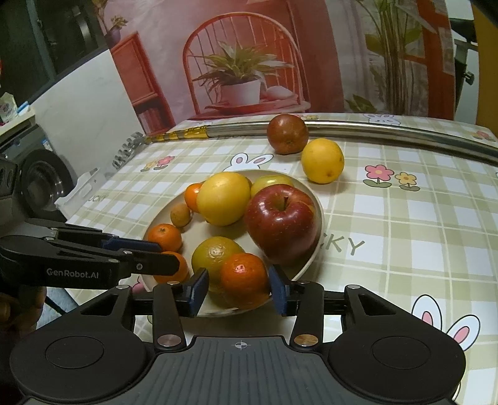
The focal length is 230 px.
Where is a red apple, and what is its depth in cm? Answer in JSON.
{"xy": [279, 217], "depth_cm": 17.2}
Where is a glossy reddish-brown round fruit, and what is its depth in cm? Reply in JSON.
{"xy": [288, 134], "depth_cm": 32.2}
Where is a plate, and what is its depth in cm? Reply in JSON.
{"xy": [198, 231], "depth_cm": 26.9}
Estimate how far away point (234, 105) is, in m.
0.741
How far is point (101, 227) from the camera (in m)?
0.354
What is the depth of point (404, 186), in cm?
23.2
